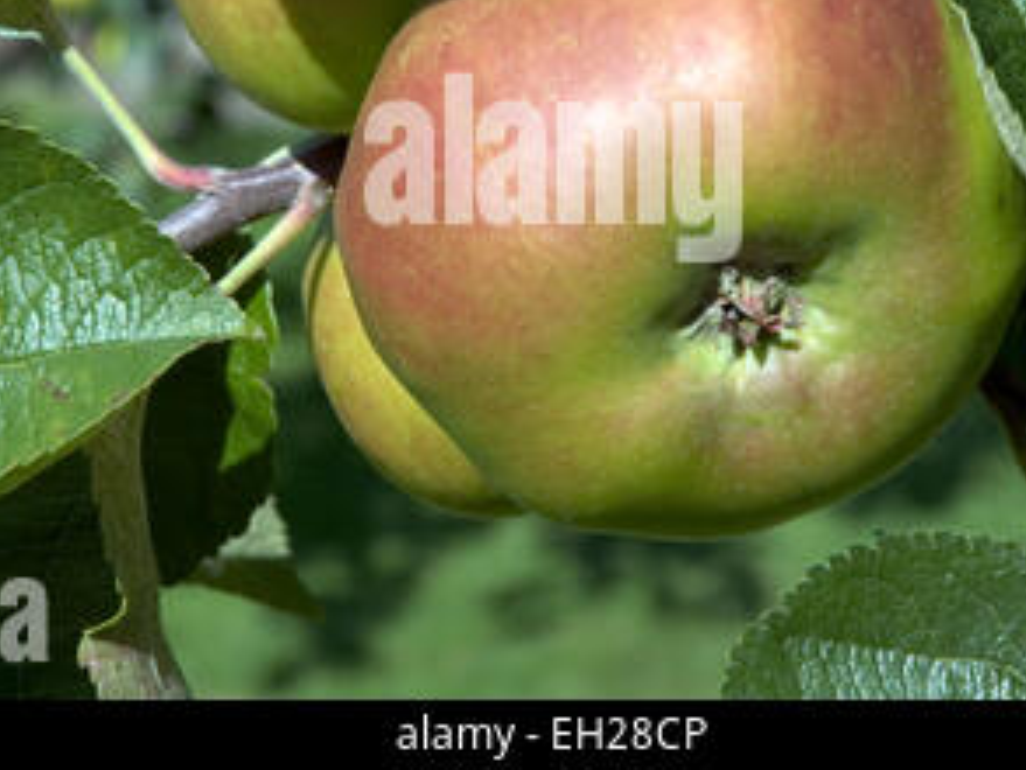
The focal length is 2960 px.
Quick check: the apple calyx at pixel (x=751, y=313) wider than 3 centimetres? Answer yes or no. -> No
